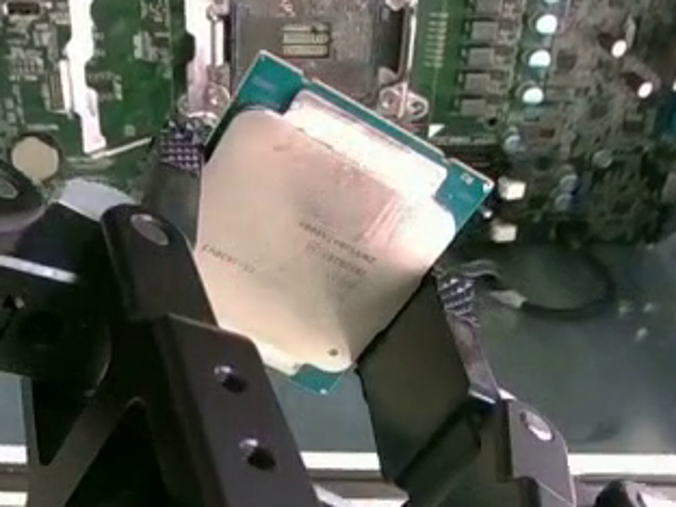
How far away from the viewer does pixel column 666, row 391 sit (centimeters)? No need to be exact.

Roughly 31 cm

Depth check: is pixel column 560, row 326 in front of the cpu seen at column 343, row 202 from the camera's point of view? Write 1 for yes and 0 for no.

0

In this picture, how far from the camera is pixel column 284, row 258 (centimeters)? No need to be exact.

Roughly 15 cm

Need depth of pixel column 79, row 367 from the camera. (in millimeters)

Roughly 105 mm

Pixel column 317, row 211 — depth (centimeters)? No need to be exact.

Roughly 14 cm

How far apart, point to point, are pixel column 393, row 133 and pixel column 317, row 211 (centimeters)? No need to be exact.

Roughly 2 cm

